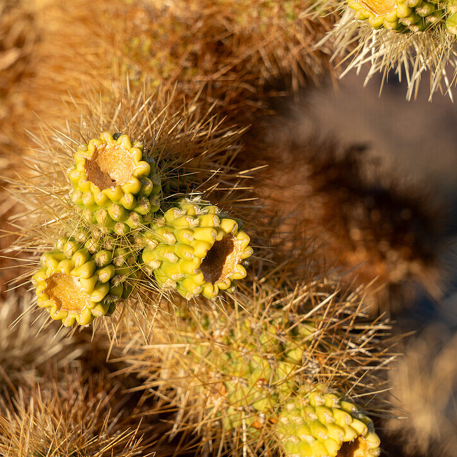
In reality, the brown fruit center seen at (109, 165) is 0.014 m wide.
The span of the cactus segment seen at (196, 249) from edge to edge is 0.026 m.
The cactus segment seen at (196, 249) is at a depth of 0.159 m.
The brown fruit center seen at (109, 165) has a depth from the camera of 0.167 m.
